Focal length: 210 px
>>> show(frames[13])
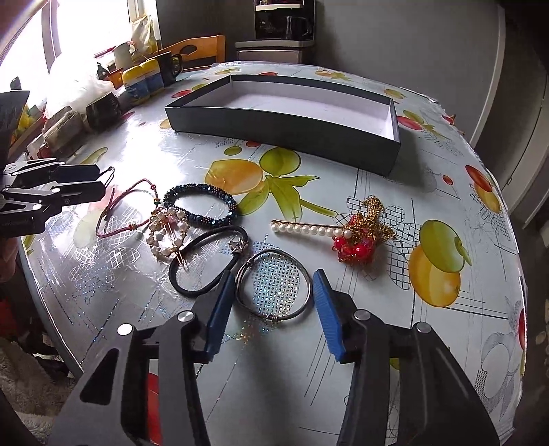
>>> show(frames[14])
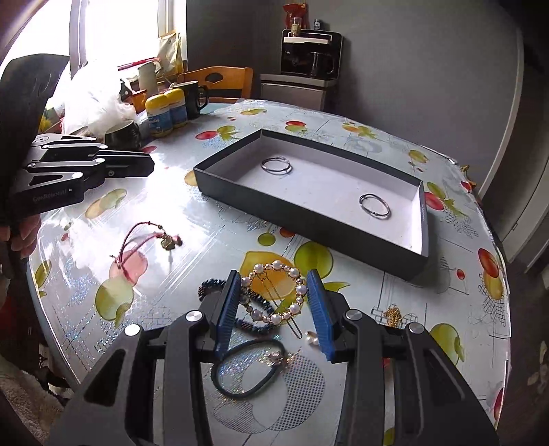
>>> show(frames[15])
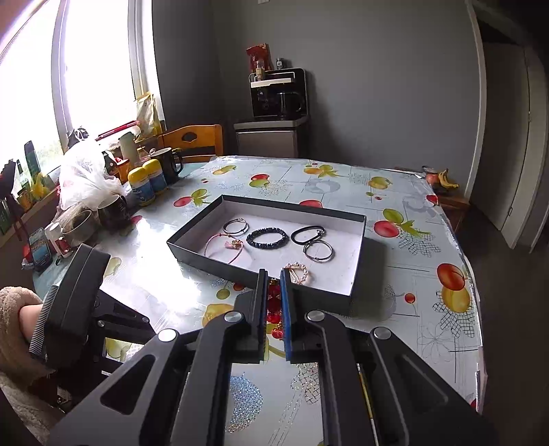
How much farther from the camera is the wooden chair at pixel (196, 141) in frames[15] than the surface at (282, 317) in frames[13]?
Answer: 78 cm.
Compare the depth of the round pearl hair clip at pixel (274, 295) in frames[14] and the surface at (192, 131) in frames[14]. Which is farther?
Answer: The surface at (192, 131) in frames[14].
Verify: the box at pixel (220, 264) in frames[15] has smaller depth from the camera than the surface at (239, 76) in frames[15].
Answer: Yes.
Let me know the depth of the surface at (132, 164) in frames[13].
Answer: 22 cm.
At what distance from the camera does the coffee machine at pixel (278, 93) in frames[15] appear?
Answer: 121 cm.
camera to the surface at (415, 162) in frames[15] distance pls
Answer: 118 cm.
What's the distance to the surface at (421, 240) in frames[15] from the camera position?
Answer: 31 cm.
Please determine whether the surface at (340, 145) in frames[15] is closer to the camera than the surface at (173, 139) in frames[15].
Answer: No.
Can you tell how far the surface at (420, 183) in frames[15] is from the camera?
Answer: 50 cm.
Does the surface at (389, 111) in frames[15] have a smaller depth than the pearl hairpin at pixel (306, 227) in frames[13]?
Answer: No.
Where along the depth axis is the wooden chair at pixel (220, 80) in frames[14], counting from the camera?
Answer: 73 cm.
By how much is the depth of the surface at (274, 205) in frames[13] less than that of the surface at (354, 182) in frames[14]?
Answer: 14 cm.
